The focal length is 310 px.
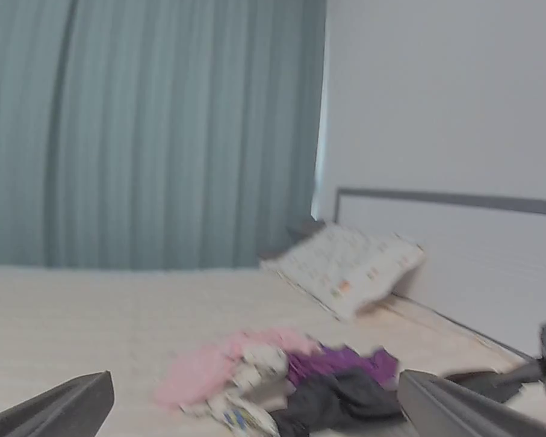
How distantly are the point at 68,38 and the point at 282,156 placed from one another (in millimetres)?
1468

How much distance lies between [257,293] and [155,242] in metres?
0.800

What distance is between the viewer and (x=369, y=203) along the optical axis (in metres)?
1.447

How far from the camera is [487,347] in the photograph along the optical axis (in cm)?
80.0

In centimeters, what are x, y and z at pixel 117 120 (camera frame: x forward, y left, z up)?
(156.8, 85.7, 54.7)

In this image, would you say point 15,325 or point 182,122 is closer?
point 15,325

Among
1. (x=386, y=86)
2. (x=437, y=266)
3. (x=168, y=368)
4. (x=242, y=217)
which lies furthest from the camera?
(x=242, y=217)

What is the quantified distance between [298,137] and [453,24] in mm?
1132

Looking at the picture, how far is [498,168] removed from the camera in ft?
2.796

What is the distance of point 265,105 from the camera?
1.855 metres

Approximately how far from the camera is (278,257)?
1.893m

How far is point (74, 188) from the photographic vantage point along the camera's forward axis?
1528 millimetres

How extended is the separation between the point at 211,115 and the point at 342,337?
1400 mm

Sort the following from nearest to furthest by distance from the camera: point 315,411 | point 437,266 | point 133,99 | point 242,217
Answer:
point 315,411, point 437,266, point 133,99, point 242,217

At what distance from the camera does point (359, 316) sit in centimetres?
105.2

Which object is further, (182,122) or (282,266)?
(182,122)

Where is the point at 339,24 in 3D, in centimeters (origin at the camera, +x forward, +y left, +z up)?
(175.8, -42.9, 120.7)

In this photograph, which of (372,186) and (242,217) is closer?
(372,186)

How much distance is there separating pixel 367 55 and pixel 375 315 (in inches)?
50.63

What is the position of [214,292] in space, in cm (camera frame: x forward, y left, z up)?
(120.2, 23.2, -29.2)

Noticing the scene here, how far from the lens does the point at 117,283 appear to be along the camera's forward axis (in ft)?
3.867

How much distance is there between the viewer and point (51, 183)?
147.0 centimetres

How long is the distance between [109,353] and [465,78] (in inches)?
54.74
